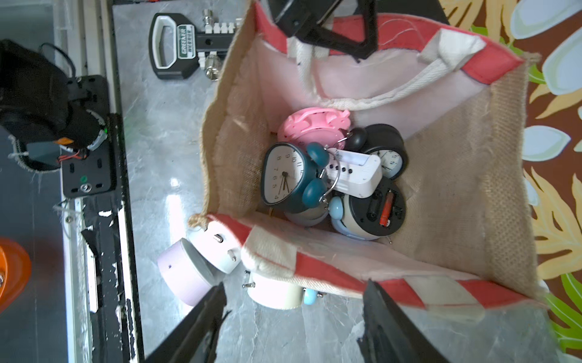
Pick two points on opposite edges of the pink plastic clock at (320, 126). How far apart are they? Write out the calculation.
Actual size ≈ 10.2 cm
Edge pixels: (278, 129), (350, 125)
Size in pixels = √((350 - 278)² + (129 - 125)²) = 72 px
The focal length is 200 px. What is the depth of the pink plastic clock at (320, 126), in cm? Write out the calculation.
Distance from the camera = focal length · actual size / size in pixels = 200 · 10.2 / 72 = 28.3 cm
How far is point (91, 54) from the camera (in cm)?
37.6
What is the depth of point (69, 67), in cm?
36.2
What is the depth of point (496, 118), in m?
0.17
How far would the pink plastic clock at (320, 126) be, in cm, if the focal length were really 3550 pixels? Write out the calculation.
Distance from the camera = focal length · actual size / size in pixels = 3550 · 10.2 / 72 = 502.9 cm
